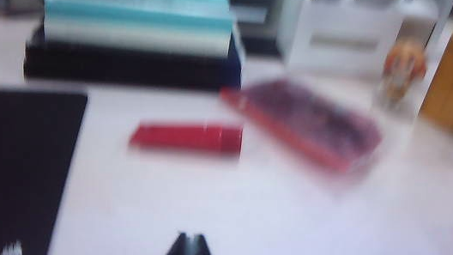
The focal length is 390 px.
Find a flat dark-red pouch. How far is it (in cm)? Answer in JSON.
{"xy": [308, 124], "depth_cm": 47.3}
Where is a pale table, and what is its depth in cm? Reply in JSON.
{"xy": [291, 221], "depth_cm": 37.3}
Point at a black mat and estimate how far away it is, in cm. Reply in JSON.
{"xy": [3, 178], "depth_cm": 36.6}
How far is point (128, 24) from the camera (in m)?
0.544
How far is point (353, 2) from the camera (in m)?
0.633
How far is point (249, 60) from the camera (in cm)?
68.4
